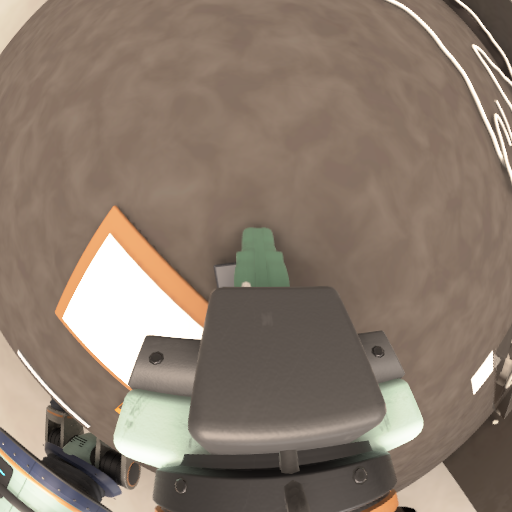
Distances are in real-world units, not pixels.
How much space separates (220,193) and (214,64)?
5.06 inches

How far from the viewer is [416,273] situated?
182 millimetres

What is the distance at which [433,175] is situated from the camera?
16.6 centimetres

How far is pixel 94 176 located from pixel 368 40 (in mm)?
329

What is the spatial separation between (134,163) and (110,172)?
2.7cm

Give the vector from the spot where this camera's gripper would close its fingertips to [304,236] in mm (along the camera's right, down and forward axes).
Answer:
(38, -1, 4)

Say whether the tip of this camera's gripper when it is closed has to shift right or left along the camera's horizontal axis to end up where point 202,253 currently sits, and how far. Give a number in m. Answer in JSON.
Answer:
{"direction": "left", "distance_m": 0.044}

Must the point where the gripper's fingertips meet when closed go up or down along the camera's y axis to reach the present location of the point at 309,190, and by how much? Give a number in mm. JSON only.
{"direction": "up", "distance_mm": 38}

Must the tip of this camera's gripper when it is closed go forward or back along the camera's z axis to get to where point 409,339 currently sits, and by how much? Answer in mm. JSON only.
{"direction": "forward", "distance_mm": 27}

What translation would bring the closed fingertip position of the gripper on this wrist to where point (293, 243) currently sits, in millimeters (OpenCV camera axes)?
(29, 4, 5)

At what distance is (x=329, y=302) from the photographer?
0.046 meters

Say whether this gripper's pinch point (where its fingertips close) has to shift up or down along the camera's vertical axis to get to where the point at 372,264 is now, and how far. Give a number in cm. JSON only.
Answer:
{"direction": "down", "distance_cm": 2.2}

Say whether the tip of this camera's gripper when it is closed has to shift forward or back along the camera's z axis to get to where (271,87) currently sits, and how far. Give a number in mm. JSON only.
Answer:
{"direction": "back", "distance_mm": 18}

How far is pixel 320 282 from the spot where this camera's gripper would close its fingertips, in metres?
0.066

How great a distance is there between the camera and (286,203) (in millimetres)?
167

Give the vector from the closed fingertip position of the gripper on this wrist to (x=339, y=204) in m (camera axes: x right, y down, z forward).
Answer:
(0.068, -0.028, 0.001)

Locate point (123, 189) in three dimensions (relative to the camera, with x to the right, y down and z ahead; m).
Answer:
(-0.115, -0.058, 0.160)

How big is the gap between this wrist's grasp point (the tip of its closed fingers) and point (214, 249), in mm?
35

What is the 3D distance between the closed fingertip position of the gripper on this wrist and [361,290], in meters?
0.107

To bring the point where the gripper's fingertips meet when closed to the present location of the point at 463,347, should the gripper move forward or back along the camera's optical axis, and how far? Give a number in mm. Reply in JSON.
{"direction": "forward", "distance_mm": 40}
